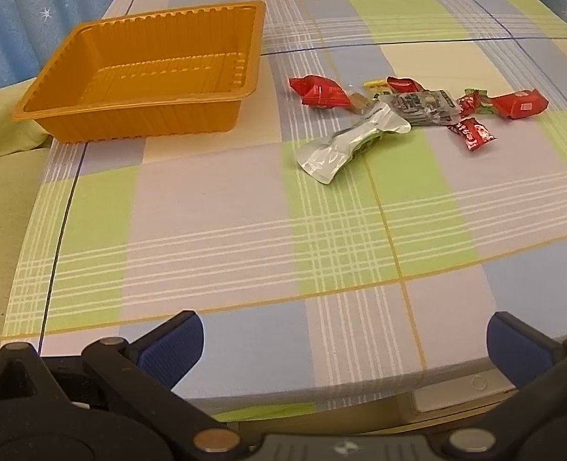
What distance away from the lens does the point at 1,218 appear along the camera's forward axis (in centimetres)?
85.5

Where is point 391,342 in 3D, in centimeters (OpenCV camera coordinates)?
(7.7, 8.3, 30.5)

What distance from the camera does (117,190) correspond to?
16.34 inches

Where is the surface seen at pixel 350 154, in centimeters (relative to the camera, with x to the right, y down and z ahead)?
(6.1, -6.9, 39.2)

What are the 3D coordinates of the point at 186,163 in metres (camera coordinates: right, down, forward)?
(-0.099, -0.066, 0.431)

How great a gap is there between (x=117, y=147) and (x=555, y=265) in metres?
0.455

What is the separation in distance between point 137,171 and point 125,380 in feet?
1.237

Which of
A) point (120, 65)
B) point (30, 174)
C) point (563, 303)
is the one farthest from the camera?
point (30, 174)

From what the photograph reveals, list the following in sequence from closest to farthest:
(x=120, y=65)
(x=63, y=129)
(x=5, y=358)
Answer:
1. (x=5, y=358)
2. (x=63, y=129)
3. (x=120, y=65)

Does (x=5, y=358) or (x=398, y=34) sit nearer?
(x=5, y=358)

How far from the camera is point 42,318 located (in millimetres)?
335

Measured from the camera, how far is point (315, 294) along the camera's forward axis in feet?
1.098

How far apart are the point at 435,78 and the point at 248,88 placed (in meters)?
0.250

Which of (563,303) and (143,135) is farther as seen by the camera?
(143,135)

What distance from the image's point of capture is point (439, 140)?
1.397 feet

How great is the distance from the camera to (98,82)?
535mm

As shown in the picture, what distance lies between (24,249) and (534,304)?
46.7cm

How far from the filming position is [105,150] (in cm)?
45.1

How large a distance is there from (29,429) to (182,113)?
0.391 metres

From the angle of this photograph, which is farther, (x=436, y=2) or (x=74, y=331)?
(x=436, y=2)

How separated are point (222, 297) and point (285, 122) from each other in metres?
0.210

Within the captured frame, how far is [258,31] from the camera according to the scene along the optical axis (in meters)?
0.460

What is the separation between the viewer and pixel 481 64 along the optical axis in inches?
20.14
